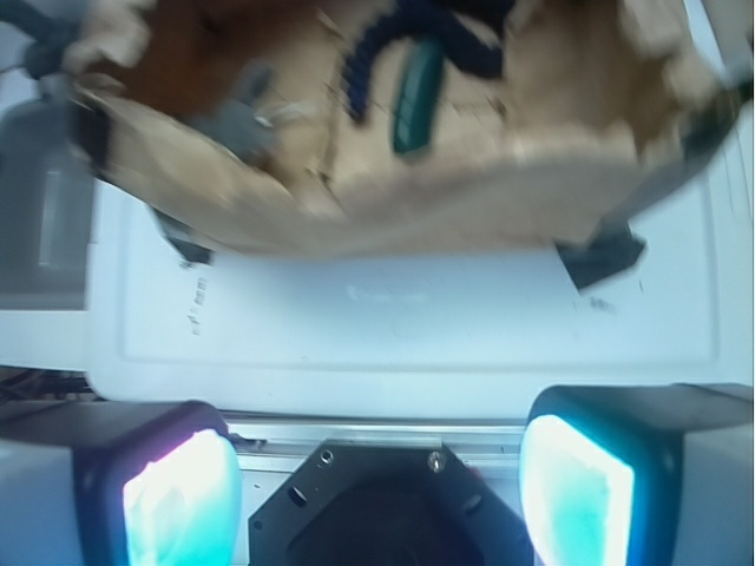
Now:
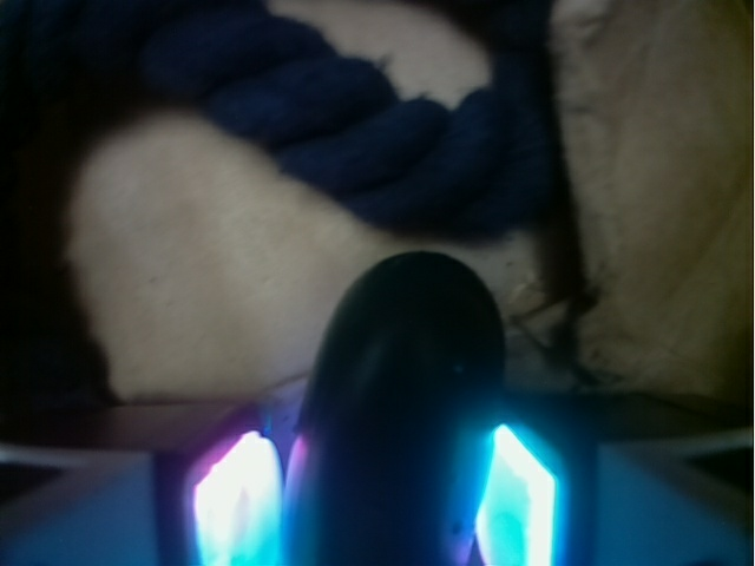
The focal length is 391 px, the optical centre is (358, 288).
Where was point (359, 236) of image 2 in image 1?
[456, 68]
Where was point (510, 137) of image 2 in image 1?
[496, 49]
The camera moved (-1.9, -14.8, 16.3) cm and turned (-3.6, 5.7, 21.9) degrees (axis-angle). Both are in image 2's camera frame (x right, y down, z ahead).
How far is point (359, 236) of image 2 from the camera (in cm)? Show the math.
In image 1: (456, 68)
Lens distortion: small
With the camera's turn undone = (456, 68) rotated by (3.6, -5.7, -21.9) degrees = (324, 23)
Parallax in y = 23 - 236 = -213 px
Pixels from centre = 23 - 288 = -265 px
Depth = (focal length * move down - pixels from centre * move ahead) / parallax = (391 * (-14.8) - (-265) * 16.3) / (-213) = (-5786.8 - (-4319.5)) / (-213) = -1467.3 / (-213) = 6.9 cm
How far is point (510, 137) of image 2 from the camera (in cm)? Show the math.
In image 1: (496, 49)
Lens distortion: too large to triangulate
Depth by eye: about 4.7 cm
